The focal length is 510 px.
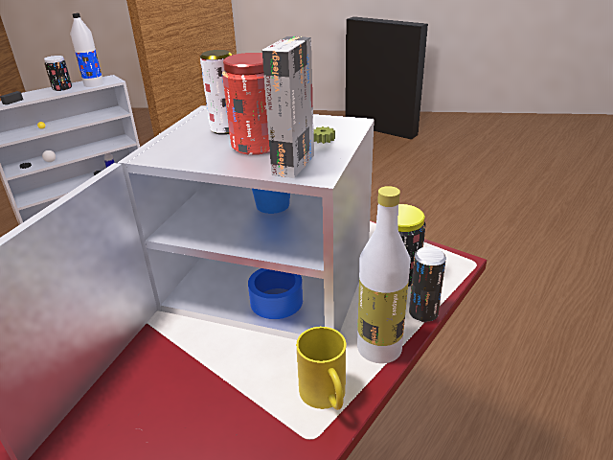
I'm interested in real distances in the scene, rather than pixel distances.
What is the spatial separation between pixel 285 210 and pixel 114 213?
11.98 inches

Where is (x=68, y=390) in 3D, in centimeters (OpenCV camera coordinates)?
(-35.8, 24.1, 76.5)

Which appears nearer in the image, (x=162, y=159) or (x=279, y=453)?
(x=279, y=453)

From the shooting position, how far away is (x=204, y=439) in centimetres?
73.1

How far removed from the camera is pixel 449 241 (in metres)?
2.584

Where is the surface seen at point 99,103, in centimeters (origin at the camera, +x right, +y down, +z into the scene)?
(-103.7, -63.0, 254.4)

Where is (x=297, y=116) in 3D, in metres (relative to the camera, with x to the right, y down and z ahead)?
(-0.013, -0.158, 0.709)

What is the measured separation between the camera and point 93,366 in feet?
2.664

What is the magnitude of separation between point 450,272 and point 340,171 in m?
0.415

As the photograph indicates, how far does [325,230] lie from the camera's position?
749 mm

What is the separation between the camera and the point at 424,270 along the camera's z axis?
85.6 centimetres

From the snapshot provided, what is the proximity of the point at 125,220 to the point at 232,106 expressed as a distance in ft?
0.848

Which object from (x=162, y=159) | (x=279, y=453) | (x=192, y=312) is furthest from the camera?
(x=192, y=312)

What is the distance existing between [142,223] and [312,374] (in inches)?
15.20

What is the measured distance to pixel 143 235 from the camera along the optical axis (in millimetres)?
874

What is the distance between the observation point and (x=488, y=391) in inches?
70.21

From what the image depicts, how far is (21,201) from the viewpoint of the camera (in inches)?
94.90

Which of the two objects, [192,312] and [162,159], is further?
[192,312]

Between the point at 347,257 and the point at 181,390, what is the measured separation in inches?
13.61

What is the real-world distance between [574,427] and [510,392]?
215mm

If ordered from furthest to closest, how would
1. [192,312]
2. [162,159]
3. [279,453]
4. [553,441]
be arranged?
[553,441], [192,312], [162,159], [279,453]

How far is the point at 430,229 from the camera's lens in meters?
2.681
